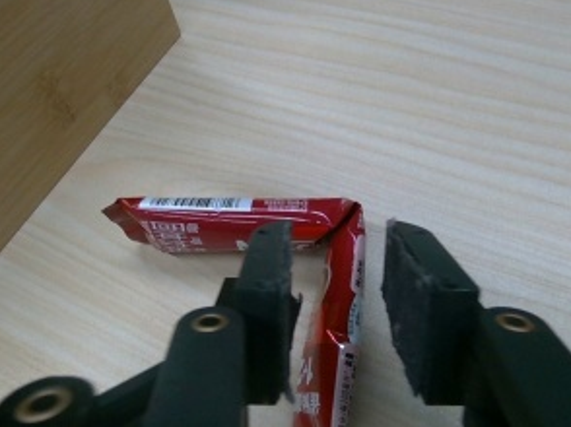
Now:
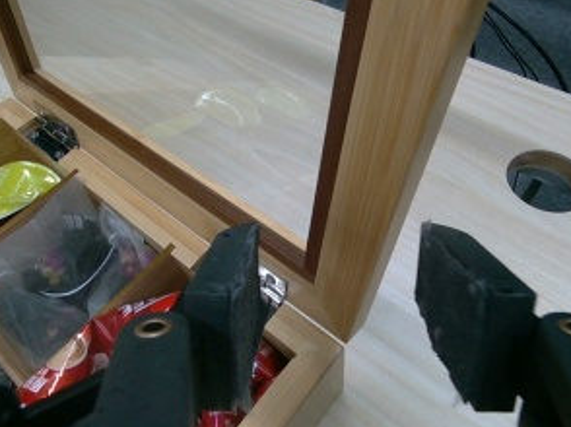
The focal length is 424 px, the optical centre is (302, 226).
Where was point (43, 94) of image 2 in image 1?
out of view
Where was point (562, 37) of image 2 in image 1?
out of view
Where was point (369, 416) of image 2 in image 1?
[210, 46]
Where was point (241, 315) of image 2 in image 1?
on the gripper
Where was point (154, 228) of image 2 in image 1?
out of view
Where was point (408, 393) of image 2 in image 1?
[247, 23]
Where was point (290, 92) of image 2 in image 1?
out of view
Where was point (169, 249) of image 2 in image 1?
out of view
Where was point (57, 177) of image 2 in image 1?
out of view
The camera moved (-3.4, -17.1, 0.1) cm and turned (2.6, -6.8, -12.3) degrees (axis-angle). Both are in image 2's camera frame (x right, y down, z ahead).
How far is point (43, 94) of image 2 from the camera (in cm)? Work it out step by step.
Match in image 1: out of view, so can't triangulate
Depth by eye ≈ 20.9 cm
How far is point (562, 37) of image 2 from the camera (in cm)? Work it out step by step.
Match in image 1: out of view, so can't triangulate
Depth by eye ≈ 129.7 cm
